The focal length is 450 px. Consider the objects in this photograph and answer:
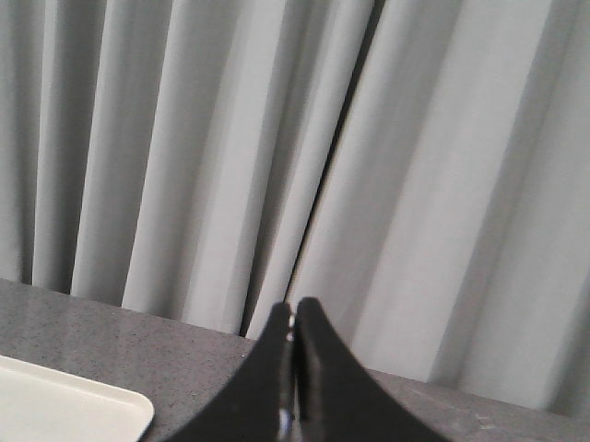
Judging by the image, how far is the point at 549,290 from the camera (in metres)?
0.655

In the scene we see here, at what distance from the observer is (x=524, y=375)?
0.682 meters

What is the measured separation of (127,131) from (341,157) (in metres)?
0.320

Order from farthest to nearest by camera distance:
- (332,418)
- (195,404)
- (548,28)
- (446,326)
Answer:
(446,326), (548,28), (195,404), (332,418)

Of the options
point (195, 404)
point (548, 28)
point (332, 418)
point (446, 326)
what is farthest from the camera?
point (446, 326)

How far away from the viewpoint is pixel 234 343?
668 millimetres

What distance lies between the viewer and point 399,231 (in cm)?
68.8

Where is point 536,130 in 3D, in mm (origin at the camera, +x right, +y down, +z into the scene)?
(338, -111, 635)

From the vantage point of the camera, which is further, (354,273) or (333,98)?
(354,273)

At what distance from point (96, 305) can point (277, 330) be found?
26.48 inches

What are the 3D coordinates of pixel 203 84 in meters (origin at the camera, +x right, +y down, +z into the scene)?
(-0.128, -0.182, 0.655)

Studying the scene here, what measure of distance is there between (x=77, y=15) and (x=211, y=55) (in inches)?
7.61

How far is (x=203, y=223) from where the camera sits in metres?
0.690

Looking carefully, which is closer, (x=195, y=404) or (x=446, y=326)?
(x=195, y=404)

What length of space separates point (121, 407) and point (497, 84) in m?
0.598

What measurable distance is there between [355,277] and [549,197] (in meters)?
0.297

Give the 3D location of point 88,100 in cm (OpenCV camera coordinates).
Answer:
(-30.5, -16.5, 68.8)

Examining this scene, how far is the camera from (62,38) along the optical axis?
63.4 centimetres

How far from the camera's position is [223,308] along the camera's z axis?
26.91 inches

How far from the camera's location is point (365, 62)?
633mm

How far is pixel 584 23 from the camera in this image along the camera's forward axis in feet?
1.967

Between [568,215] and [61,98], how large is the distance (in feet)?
2.410
